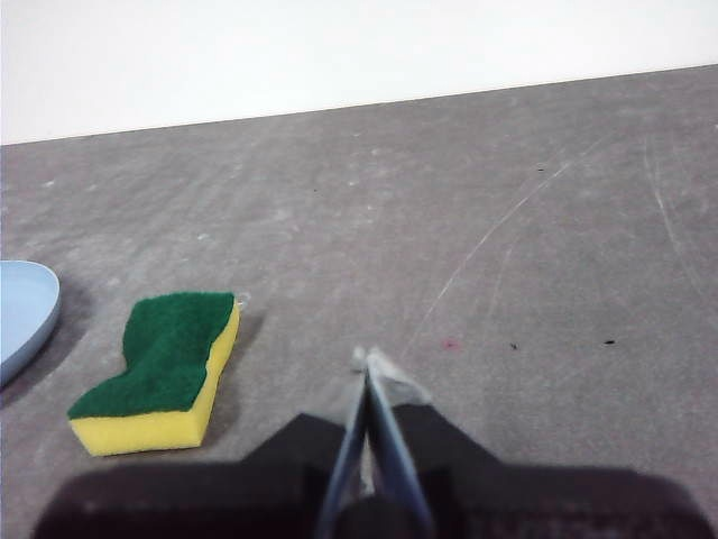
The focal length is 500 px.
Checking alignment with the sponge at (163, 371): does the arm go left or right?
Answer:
left
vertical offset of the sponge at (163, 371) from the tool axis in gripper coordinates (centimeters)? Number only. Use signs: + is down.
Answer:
7.5
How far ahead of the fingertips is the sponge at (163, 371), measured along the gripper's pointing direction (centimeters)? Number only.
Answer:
11.5
